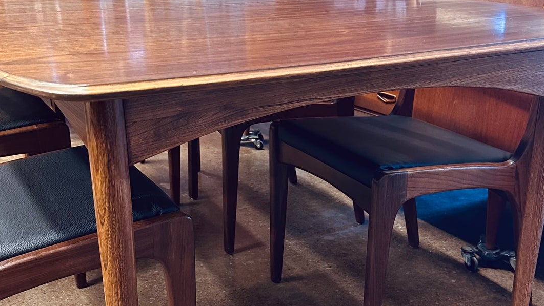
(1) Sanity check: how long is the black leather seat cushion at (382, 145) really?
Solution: ~1.6 ft
